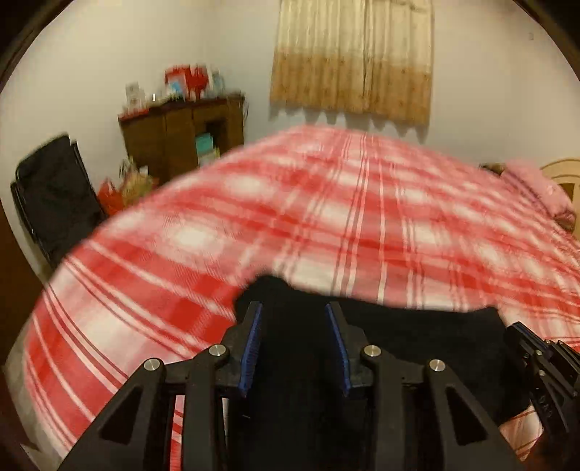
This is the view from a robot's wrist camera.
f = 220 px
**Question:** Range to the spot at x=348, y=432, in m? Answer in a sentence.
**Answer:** The distance between the lens and the spot at x=348, y=432 is 0.108 m.

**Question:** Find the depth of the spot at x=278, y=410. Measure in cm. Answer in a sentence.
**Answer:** Measured from the camera, the spot at x=278, y=410 is 12.1 cm away.

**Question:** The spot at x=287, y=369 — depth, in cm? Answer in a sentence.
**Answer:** In this image, the depth of the spot at x=287, y=369 is roughly 14.7 cm.

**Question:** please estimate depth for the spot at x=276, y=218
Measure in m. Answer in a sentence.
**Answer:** Along the camera's viewing axis, the spot at x=276, y=218 is 0.317 m out.

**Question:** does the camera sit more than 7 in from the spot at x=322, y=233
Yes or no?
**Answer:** yes

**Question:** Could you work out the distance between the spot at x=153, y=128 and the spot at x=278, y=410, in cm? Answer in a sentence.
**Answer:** The real-world distance between the spot at x=153, y=128 and the spot at x=278, y=410 is approximately 188.2 cm.

